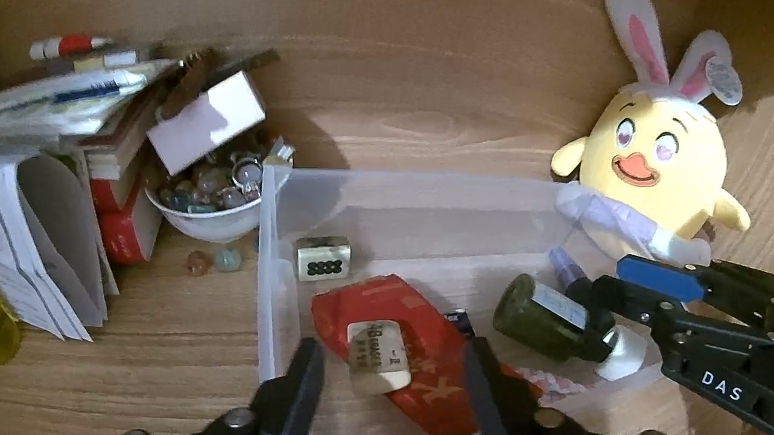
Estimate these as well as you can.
Prompt: In a horizontally flipped copy of this photo, which side would the dark green bottle at pixel (540,317) be on compared with the white eraser, left or right? Format: JSON
Response: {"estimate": "left"}

Prompt: From the camera's view, which of the two is not the rightmost: the yellow bunny-eared plush or the white eraser? Format: JSON
Response: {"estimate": "the white eraser"}

Prompt: A cursor meant for the dark green bottle at pixel (540,317) was placed on the yellow bunny-eared plush by mistake. Which direction, as seen in this photo, corrects it: right or left? Format: JSON
Response: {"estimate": "left"}

